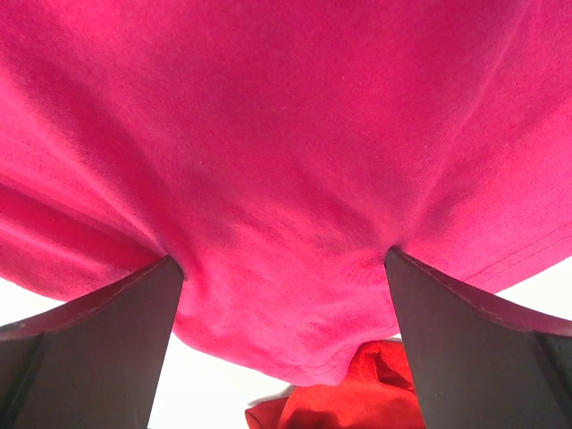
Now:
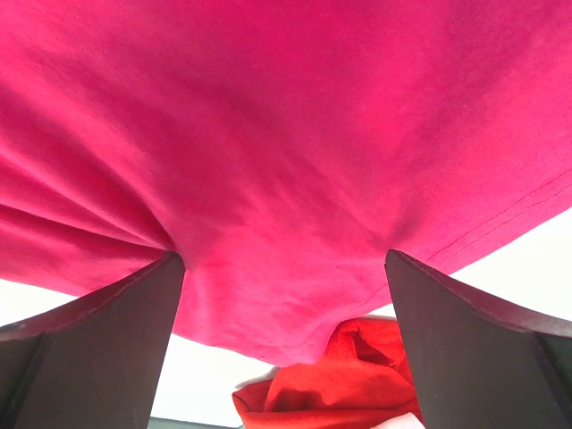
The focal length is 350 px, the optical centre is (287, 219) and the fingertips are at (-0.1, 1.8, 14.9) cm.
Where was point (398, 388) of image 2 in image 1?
[415, 412]
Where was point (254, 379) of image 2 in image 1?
[268, 397]
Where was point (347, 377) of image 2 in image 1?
[365, 399]
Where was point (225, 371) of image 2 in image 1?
[242, 388]
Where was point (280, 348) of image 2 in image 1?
[302, 367]
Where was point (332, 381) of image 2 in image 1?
[350, 402]
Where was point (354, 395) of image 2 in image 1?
[370, 417]
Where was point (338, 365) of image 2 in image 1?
[357, 386]
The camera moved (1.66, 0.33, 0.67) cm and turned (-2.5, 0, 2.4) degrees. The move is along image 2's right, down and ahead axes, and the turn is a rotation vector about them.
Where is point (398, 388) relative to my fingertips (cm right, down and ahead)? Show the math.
In image 1: (415, 412)
Lens distortion: small
Corrected for the turn = (415, 412) rotated by (2.5, 0, -2.4) degrees = (420, 387)
Parallax in x = 420 − 398 = 22 px
Pixels from centre = 420 − 287 = 133 px
Depth = (focal length × move right − pixels from centre × move ahead) ÷ parallax = (350 × 1.66 − 133 × 0.67) ÷ 22 = (581 − 89.11) ÷ 22 = 491.89 ÷ 22 = 22.4 cm
Right of the camera = (x − centre x) × depth ÷ focal length = (398 − 287) × 22.4 ÷ 350 = 7.1 cm
Down from the camera = (y − centre y) × depth ÷ focal length = (388 − 219) × 22.4 ÷ 350 = 10.8 cm
From the fingertips = (right, down, depth) − fingertips = (7.1, 10.8, 22.4) − (-0.1, 1.8, 14.9) = (7.2, 9.0, 7.5) cm
Between the fingers? no
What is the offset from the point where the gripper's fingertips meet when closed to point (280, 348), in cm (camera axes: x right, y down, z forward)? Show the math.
In image 1: (302, 367)
Lens distortion: small
Corrected for the turn = (302, 367) rotated by (2.5, 0, -2.4) degrees = (308, 349)
Parallax in x = 308 − 280 = 28 px
Pixels from centre = 308 − 287 = 21 px
Depth = (focal length × move right − pixels from centre × move ahead) ÷ parallax = (350 × 1.66 − 21 × 0.67) ÷ 28 = (581 − 14.07) ÷ 28 = 566.93 ÷ 28 = 20.2 cm
Right of the camera = (x − centre x) × depth ÷ focal length = (280 − 287) × 20.2 ÷ 350 = -0.4 cm
Down from the camera = (y − centre y) × depth ÷ focal length = (348 − 219) × 20.2 ÷ 350 = 7.4 cm
From the fingertips = (right, down, depth) − fingertips = (-0.4, 7.4, 20.2) − (-0.1, 1.8, 14.9) = (-0.3, 5.6, 5.3) cm
Between the fingers? no
